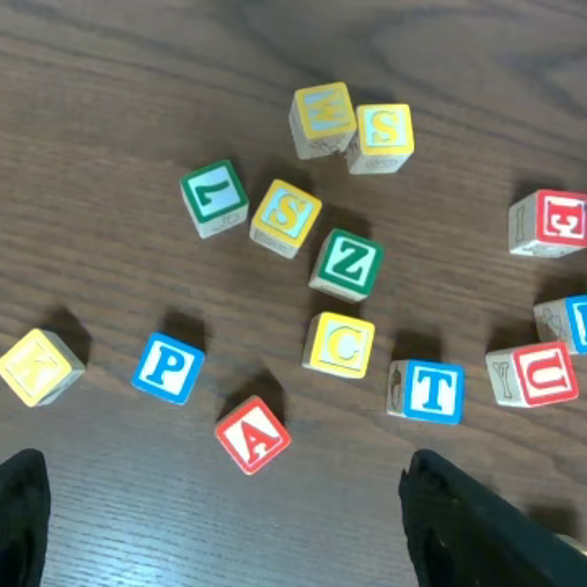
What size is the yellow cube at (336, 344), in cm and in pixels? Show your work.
True span ≈ 3.2 cm
Edge pixels: (309, 338), (369, 352)
Span in pixels = √((369 − 309)² + (352 − 338)²) = 62 px
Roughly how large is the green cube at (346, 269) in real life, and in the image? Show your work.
True span ≈ 3.4 cm
Edge pixels: (337, 295), (358, 237)
Span in pixels = √((358 − 337)² + (295 − 237)²) = 62 px
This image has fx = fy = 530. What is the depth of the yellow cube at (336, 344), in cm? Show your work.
Distance from the camera = focal length × true span / span in pixels = 530 × 3.2 / 62 = 27.4 cm
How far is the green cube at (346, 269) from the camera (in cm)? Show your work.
Distance from the camera = focal length × true span / span in pixels = 530 × 3.4 / 62 = 29.1 cm
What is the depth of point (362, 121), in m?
0.299
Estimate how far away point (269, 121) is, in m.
0.332
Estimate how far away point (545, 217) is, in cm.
29.0
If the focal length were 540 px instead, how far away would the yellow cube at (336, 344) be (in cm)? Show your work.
Distance from the camera = focal length × true span / span in pixels = 540 × 3.2 / 62 = 27.9 cm
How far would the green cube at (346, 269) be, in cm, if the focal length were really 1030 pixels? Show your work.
Distance from the camera = focal length × true span / span in pixels = 1030 × 3.4 / 62 = 56.5 cm
